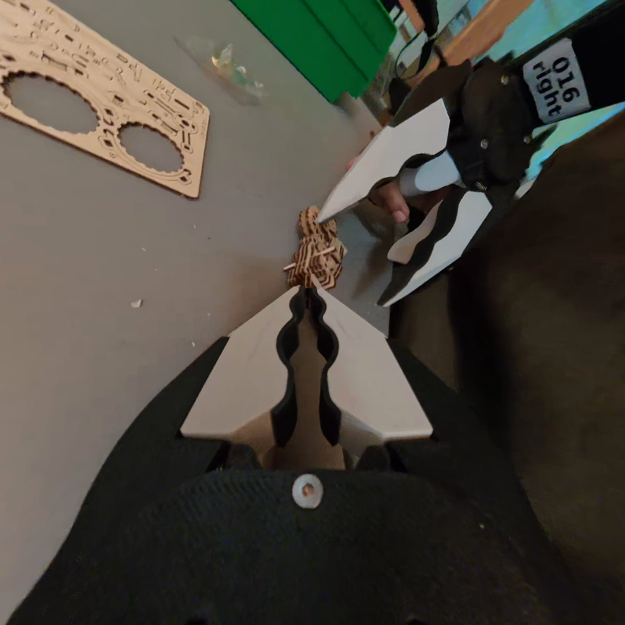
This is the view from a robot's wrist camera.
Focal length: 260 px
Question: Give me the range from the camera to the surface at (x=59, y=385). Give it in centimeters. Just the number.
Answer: 9.7

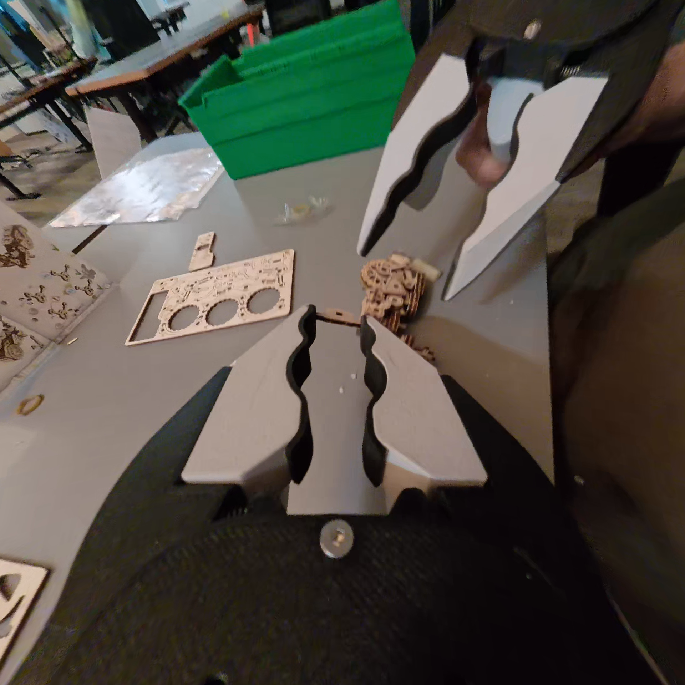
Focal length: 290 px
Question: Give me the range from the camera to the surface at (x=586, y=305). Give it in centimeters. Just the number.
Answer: 18.4

